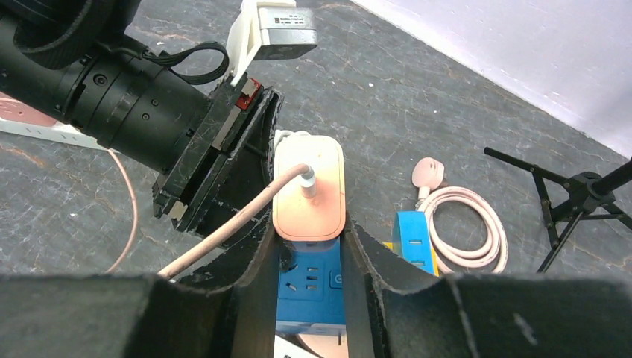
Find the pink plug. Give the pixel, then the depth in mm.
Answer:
[309,190], 117 mm

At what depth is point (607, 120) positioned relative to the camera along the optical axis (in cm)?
44.0

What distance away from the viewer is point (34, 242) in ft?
1.03

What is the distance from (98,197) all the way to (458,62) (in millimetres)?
534

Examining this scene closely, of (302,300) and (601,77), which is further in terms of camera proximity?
(601,77)

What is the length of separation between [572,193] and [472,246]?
110 mm

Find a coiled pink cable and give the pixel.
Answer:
(462, 217)

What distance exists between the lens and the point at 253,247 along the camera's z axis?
0.10 meters

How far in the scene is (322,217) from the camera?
0.12m

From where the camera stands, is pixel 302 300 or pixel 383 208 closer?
pixel 302 300

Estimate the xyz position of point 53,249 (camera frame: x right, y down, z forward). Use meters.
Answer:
(-0.255, 0.068, 0.312)

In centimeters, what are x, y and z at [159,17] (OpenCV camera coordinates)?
(-25.1, -26.4, 52.0)

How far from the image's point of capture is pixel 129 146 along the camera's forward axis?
0.576ft

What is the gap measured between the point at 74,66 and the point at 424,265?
20.7 centimetres

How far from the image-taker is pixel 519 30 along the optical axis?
45.0cm

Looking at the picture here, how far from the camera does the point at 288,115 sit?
0.42 metres

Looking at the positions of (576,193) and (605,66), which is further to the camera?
(605,66)

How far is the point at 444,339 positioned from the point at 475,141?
441 mm

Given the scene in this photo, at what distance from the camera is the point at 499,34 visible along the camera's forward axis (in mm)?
471
